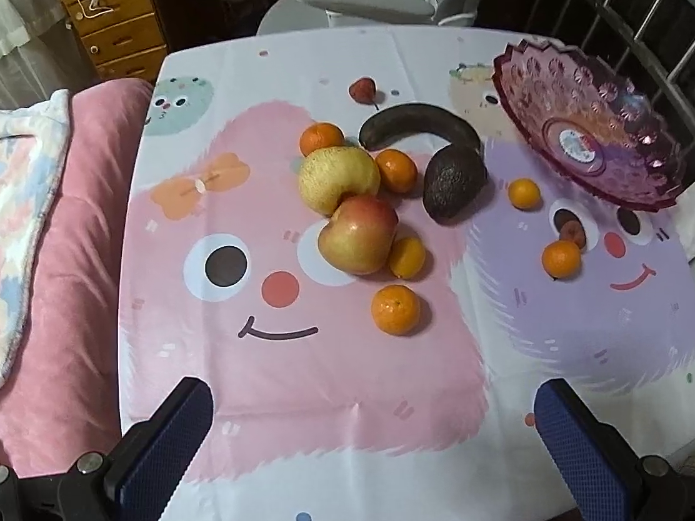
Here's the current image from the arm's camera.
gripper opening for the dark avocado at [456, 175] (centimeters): 5.4
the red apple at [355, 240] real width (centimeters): 5.3
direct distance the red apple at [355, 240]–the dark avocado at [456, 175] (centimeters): 11.6
